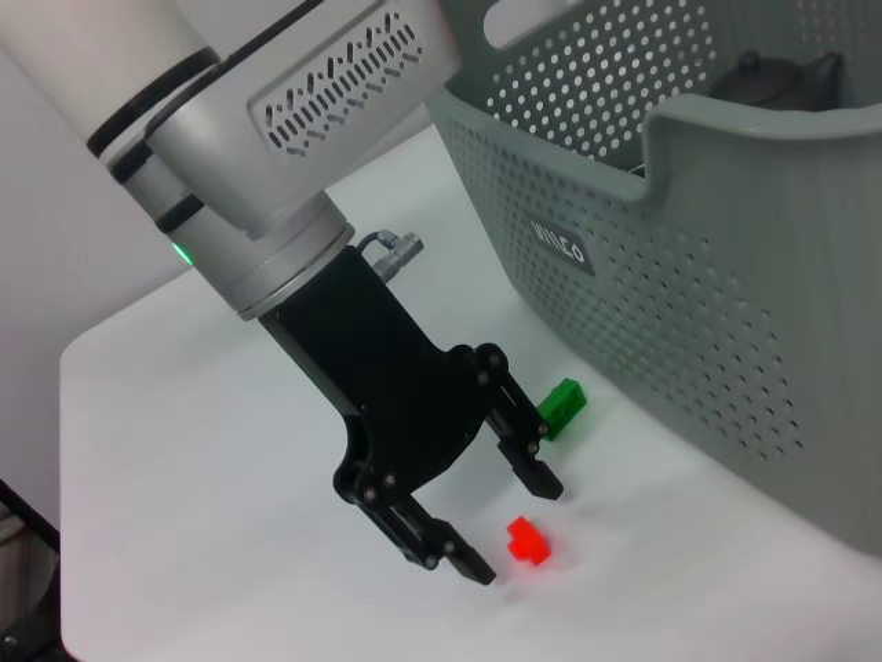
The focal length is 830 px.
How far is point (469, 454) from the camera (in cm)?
44.7
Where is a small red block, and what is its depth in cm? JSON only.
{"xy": [528, 542], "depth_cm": 37.0}
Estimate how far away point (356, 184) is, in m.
0.79
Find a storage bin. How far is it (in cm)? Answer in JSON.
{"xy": [718, 277], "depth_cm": 26.9}
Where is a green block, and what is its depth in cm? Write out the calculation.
Position in the image: (562, 404)
Edge pixels: (546, 397), (572, 420)
Span in the image = √((572 - 546)² + (420 - 397)²) = 35 px
Real span ≈ 1.9 cm
Distance from the camera = focal length × real span / span in the image = 830 × 1.9 / 35 = 45.1 cm
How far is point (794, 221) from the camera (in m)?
0.22
